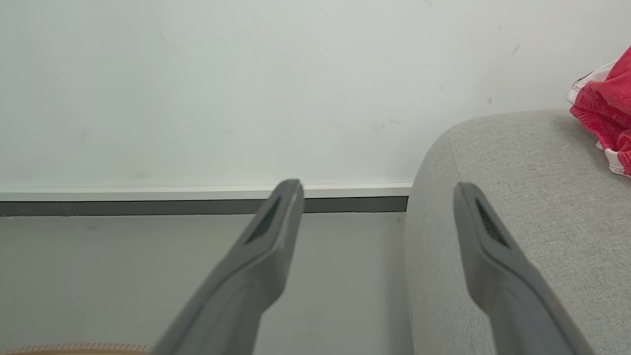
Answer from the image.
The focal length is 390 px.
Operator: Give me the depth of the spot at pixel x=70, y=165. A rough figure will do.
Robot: ~33 inches
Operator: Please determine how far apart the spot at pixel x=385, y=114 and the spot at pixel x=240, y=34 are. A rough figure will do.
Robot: ~11 inches
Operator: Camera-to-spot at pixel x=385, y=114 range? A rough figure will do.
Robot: ~27 inches
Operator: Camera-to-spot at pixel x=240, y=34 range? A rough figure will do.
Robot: ~25 inches
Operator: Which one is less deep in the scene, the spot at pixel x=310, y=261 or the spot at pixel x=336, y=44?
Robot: The spot at pixel x=336, y=44
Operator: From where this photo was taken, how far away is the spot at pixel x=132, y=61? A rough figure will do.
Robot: ~28 inches
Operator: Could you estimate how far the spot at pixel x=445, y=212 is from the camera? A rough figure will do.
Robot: ~14 inches
